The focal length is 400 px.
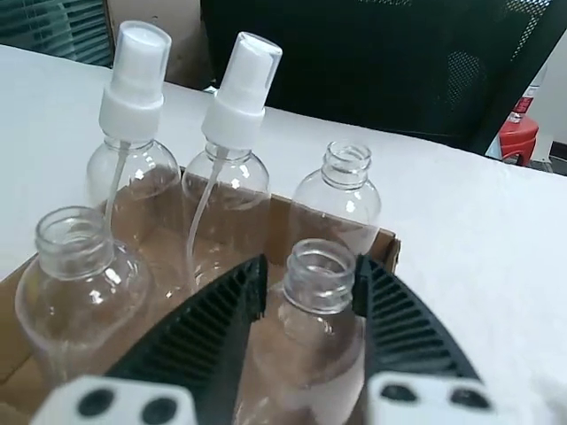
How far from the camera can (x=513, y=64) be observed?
45.5 centimetres

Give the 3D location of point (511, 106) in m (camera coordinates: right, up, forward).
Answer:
(0.277, 0.133, 0.502)

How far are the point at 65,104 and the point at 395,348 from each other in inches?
16.79

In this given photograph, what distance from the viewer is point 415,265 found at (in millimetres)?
290

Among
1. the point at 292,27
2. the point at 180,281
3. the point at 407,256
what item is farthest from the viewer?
the point at 292,27

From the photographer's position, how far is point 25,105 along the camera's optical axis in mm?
393

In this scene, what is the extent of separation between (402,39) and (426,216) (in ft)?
0.770

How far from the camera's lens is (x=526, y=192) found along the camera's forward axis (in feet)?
1.276

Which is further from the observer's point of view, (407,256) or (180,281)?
(407,256)

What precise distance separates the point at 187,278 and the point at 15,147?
0.221m

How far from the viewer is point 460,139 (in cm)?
55.2

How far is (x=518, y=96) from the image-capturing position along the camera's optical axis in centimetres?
48.8

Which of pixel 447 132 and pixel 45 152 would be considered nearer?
pixel 45 152

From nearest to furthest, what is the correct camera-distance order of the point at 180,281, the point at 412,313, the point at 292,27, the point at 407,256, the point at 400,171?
the point at 412,313, the point at 180,281, the point at 407,256, the point at 400,171, the point at 292,27

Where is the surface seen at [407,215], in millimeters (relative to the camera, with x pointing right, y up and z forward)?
(99, -2, 336)

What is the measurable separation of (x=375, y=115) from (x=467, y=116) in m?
0.118

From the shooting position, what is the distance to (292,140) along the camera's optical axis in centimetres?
40.9

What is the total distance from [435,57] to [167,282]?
40.3cm

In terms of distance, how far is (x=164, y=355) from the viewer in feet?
0.293

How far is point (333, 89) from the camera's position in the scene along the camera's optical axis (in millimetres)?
537

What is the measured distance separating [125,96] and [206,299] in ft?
0.294

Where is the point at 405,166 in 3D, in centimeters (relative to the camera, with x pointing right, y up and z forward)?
(11.5, 4.6, 39.8)

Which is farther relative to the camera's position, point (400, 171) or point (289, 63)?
point (289, 63)
